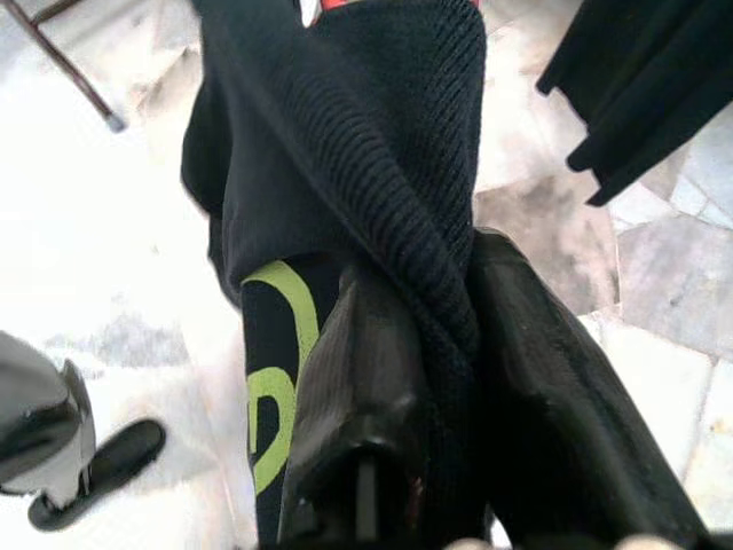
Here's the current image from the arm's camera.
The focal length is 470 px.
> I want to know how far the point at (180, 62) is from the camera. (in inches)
40.3 inches
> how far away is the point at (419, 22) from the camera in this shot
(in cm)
8.2 centimeters
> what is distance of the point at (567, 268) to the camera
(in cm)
90.2 centimeters
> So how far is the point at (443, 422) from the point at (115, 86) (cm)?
114.1 centimeters
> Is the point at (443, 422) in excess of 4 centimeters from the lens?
yes
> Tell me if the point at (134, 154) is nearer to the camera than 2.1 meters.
yes
